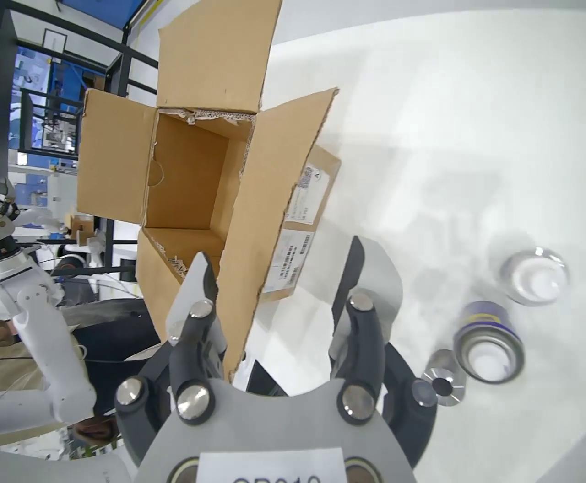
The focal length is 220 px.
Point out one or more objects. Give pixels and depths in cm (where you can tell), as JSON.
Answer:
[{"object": "box", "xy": [192, 183], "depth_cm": 48.1}, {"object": "can", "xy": [487, 343], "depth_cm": 14.3}, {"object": "clear container", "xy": [535, 276]}, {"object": "tabletop", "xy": [435, 114], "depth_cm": 22.9}]

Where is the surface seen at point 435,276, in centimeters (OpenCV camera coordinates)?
(15.5, 4.0, 23.5)

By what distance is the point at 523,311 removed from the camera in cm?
18.9

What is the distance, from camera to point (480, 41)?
0.196 meters

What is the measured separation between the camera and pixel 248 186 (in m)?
0.211

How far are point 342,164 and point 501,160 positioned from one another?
0.558 ft

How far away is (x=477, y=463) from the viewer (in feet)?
0.679

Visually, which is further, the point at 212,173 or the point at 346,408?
the point at 212,173

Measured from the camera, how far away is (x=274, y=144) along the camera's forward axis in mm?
180

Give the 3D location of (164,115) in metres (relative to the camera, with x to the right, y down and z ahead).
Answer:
(-0.233, -0.230, 0.390)

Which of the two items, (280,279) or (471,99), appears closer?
(471,99)

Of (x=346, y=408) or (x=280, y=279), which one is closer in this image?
(x=346, y=408)

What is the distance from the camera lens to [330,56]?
0.322 m

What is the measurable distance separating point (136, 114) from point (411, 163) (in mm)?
460

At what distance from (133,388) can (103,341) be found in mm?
937

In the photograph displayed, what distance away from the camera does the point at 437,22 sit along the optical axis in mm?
220

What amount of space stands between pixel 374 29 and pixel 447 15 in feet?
0.297

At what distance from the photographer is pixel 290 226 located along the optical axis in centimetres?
29.0
